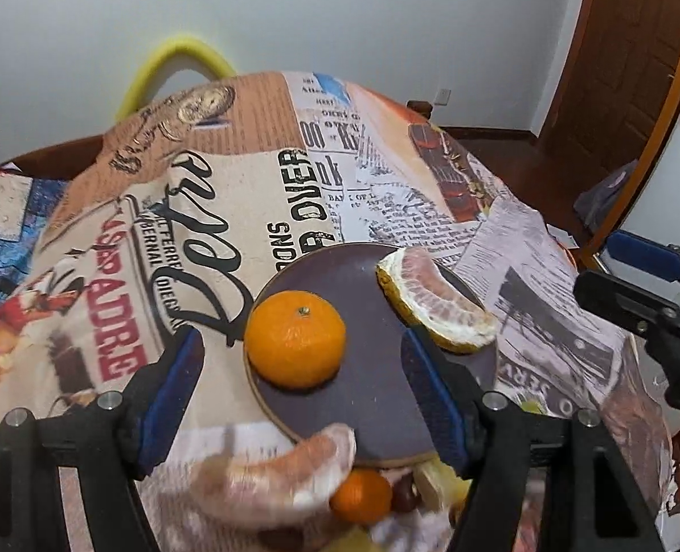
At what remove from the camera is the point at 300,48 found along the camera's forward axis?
1162mm

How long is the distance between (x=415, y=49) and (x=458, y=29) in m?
0.267

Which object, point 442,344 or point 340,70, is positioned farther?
point 340,70

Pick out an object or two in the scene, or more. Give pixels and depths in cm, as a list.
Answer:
- dark purple plate [372, 386]: 24.5 cm
- small tangerine [360, 493]: 17.2 cm
- peeled pomelo wedge [436, 303]: 27.0 cm
- whole tangerine [294, 339]: 20.8 cm

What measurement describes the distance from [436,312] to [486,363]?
57mm

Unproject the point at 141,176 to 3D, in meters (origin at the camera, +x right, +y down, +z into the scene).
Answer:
(-0.268, -0.132, 0.406)

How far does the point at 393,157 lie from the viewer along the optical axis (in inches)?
19.21

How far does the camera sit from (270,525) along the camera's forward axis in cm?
15.7

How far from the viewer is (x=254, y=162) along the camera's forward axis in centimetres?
40.6

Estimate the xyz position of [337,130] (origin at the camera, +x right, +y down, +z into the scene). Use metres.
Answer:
(-0.001, -0.214, 0.485)

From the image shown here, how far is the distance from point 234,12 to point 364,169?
3.345 feet

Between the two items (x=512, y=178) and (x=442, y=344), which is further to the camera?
(x=512, y=178)

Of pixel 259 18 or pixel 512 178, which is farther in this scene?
pixel 512 178

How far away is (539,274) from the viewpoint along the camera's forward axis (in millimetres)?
359

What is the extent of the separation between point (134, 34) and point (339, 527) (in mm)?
1407

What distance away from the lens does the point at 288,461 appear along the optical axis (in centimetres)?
18.2

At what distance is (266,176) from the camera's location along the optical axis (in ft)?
1.302

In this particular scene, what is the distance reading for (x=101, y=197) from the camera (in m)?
0.387
